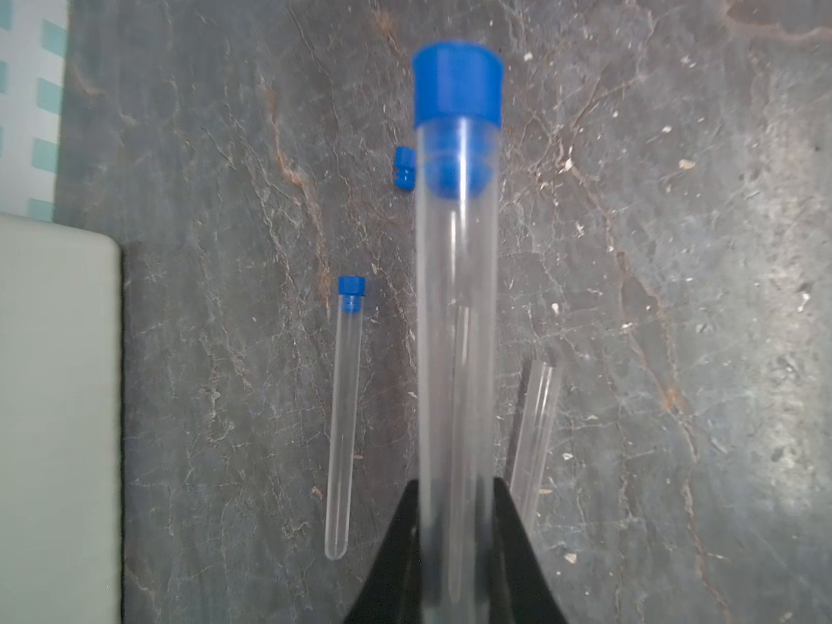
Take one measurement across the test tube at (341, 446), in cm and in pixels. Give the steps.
Physical size ≈ 16.6 cm
Edge pixels: (336, 559), (351, 275)
Size in the image = √((351 − 336)² + (559 − 275)²) = 284 px
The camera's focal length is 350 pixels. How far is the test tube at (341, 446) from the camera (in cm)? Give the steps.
Depth = focal length × physical size ÷ size in the image = 350 × 16.6 ÷ 284 = 20.5 cm
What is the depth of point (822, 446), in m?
0.145
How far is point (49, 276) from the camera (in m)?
0.251
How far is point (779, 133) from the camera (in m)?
0.156
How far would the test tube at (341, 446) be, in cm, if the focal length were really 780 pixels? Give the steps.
Depth = focal length × physical size ÷ size in the image = 780 × 16.6 ÷ 284 = 45.6 cm
